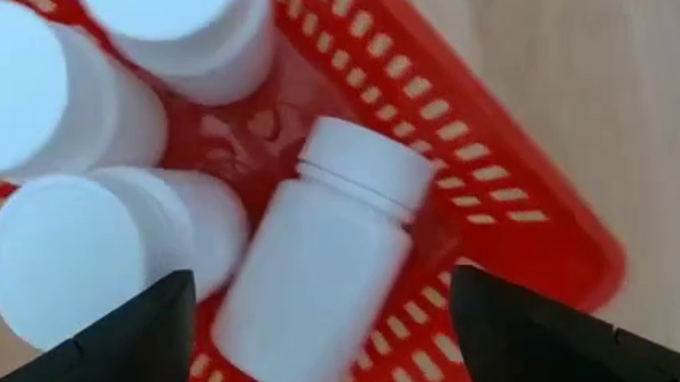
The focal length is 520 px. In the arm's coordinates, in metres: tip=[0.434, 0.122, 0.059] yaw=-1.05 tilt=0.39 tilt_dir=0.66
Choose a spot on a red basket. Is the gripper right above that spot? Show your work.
Red basket: at (368, 69)
Going straight down, the gripper lands at: (317, 275)
Gap right in the image ≈ 0.014 m
Gap up in the image ≈ 0.053 m
Image right, in the arm's axes = (cos(yaw), sin(yaw)) = (cos(-1.05), sin(-1.05)) = (0.498, -0.867)
Image up, in the arm's axes = (-sin(yaw), cos(yaw)) = (0.867, 0.498)
Move = gap right × image right + gap up × image up = 0.014 × (0.498, -0.867) + 0.053 × (0.867, 0.498) = (0.053, 0.014) m
Target = tip + move = (0.434, 0.122) + (0.053, 0.014) = (0.487, 0.136) m
Length of the move = √(0.053² + 0.014²) = 0.055 m
Lined up (within 0.02 m)? 0.055 ≥ 0.02, so no
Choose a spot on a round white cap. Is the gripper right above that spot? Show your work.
Round white cap: at (65, 252)
Going straight down, the gripper lands at: (317, 275)
Gap right in the image ≈ -0.046 m
Gap up in the image ≈ 0.008 m
Image right, in the arm's axes = (cos(yaw), sin(yaw)) = (cos(-1.05), sin(-1.05)) = (0.498, -0.867)
Image up, in the arm's axes = (-sin(yaw), cos(yaw)) = (0.867, 0.498)
Move = gap right × image right + gap up × image up = -0.046 × (0.498, -0.867) + 0.008 × (0.867, 0.498) = (-0.016, 0.044) m
Target = tip + move = (0.434, 0.122) + (-0.016, 0.044) = (0.418, 0.166) m
Length of the move = √((-0.016)² + 0.044²) = 0.047 m
Lined up (within 0.02 m)? 0.047 ≥ 0.02, so no
